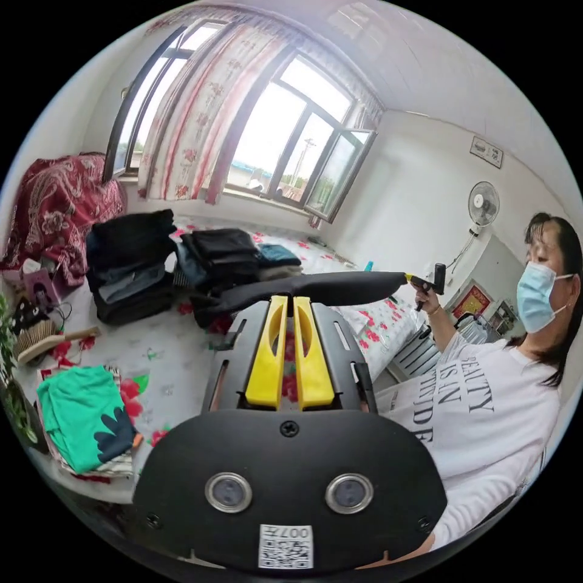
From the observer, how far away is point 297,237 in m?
2.340

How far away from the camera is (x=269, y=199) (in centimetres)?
199.3

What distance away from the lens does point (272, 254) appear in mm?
891

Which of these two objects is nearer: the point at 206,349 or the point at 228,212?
the point at 206,349

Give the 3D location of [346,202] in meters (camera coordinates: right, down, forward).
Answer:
(0.767, -1.360, 2.190)

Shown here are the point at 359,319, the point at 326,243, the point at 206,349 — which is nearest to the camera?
the point at 206,349

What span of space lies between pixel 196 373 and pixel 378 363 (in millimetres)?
958

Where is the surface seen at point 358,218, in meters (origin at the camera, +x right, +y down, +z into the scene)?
(0.902, -1.075, 2.127)

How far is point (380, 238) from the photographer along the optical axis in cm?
197.6

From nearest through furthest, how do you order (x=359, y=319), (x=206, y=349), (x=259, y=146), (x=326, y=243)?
(x=206, y=349)
(x=359, y=319)
(x=259, y=146)
(x=326, y=243)

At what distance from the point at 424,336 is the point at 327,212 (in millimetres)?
1970

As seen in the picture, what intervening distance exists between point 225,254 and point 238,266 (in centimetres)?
8.0

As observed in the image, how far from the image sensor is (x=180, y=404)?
1.308 ft

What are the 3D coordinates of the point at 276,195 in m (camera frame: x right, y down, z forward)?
(-0.223, -1.353, 2.048)

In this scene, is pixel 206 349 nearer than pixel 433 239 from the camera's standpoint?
Yes

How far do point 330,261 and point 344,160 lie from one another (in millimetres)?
1427

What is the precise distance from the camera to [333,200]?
200.6 cm

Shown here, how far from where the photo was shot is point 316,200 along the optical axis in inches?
86.58

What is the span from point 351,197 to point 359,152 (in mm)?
664

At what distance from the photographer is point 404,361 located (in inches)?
68.09

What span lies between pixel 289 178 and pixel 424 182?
5.719 ft

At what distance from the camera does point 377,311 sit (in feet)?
4.841

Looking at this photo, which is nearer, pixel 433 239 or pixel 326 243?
pixel 433 239
